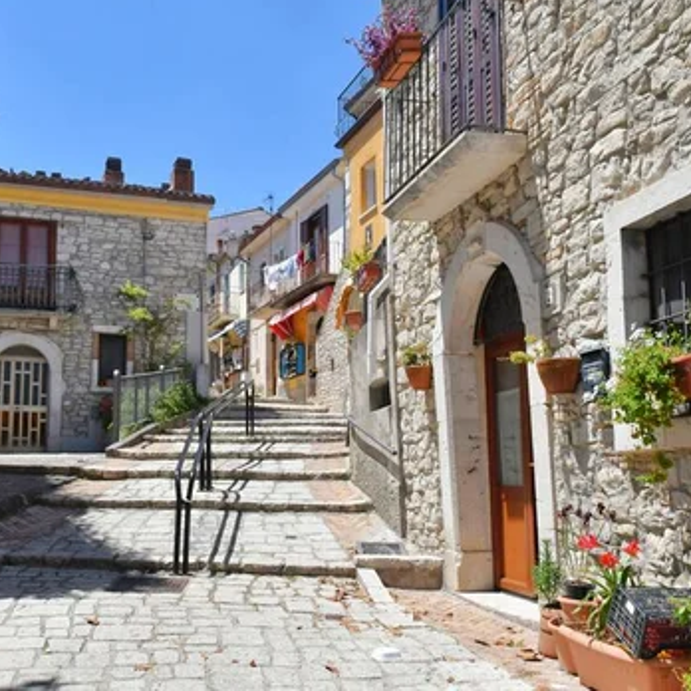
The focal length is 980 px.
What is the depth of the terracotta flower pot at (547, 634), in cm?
564.5
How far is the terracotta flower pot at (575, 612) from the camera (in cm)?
517.6
